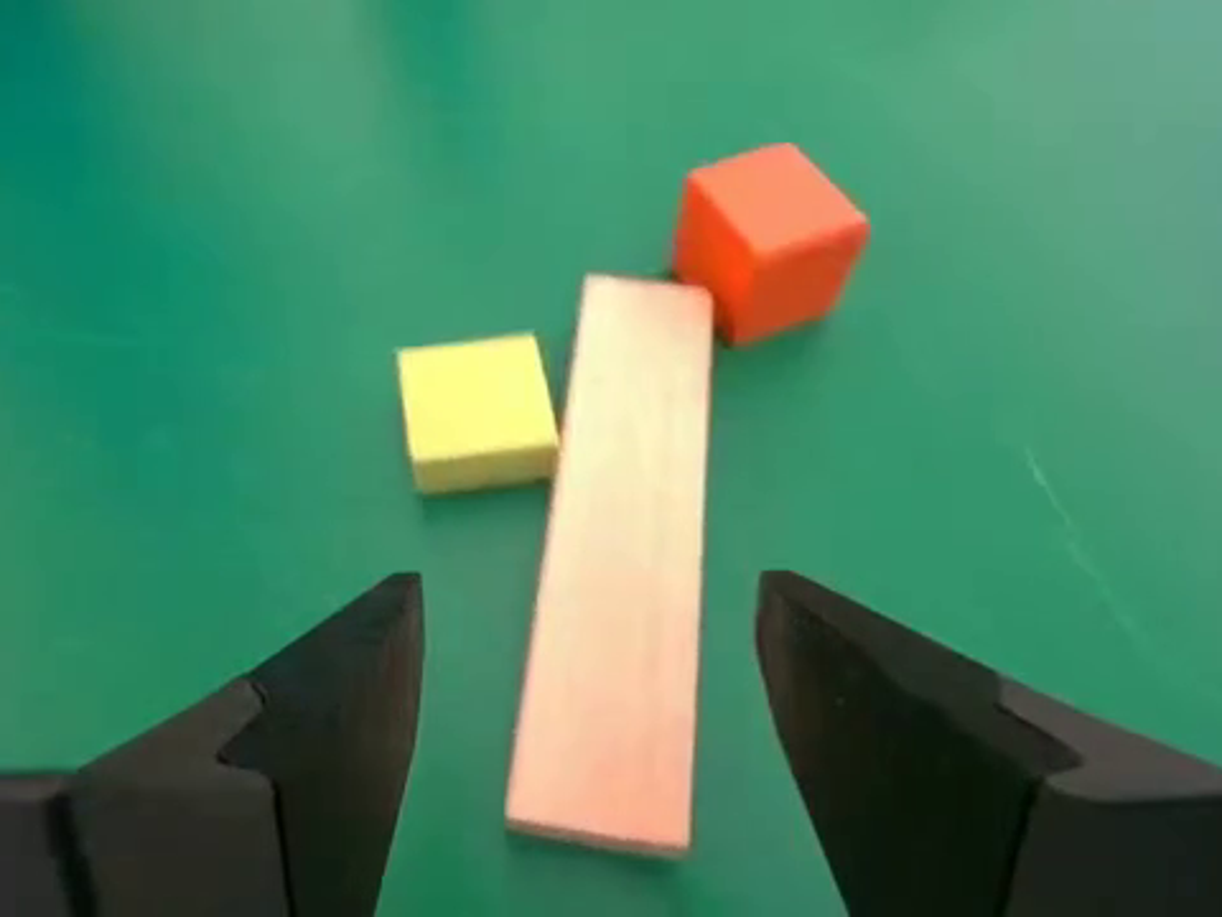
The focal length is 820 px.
> To pass between the yellow block at 477,406 and the red cube at 767,240 without going around either, which side of the red cube at 767,240 should the fingers skim past, left or right?
Left.
> Scanning the photo from the right edge inward, does the yellow block at 477,406 show up later than the red cube at 767,240?
Yes.
